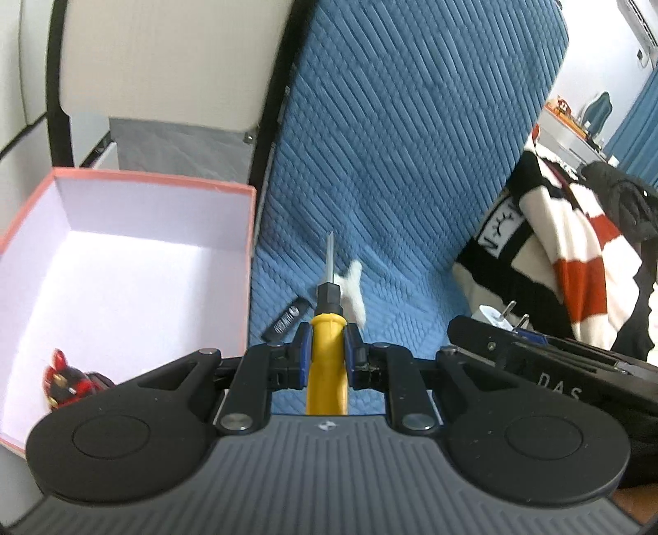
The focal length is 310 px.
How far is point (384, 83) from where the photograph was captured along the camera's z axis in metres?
0.320

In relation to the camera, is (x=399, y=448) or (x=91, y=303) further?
(x=91, y=303)

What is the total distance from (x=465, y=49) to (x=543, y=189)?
0.250m

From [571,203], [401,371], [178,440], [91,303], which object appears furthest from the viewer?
[571,203]

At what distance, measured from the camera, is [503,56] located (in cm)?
29.8

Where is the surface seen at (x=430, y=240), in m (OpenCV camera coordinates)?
(0.174, -0.035, 0.507)

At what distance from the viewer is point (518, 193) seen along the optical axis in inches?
17.47

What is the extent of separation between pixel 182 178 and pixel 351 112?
223 mm

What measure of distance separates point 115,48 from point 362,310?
477 mm

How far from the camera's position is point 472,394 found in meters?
0.067

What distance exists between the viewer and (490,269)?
0.477m

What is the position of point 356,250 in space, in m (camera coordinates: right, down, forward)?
(0.043, -0.016, 0.483)

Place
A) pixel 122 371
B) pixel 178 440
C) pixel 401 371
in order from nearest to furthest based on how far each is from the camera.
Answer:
pixel 178 440
pixel 401 371
pixel 122 371

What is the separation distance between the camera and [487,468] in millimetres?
42

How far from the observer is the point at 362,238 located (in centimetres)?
47.9

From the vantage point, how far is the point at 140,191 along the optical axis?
1.137ft

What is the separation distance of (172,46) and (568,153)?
247.0cm

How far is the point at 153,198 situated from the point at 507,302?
54.0 cm

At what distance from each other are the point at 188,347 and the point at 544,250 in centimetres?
54.1

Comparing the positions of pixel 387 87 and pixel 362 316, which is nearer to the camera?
pixel 387 87

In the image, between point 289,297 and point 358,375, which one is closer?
point 358,375

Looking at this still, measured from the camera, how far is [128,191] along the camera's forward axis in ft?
1.124

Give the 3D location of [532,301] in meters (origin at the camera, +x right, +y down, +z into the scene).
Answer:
(0.305, 0.061, 0.388)
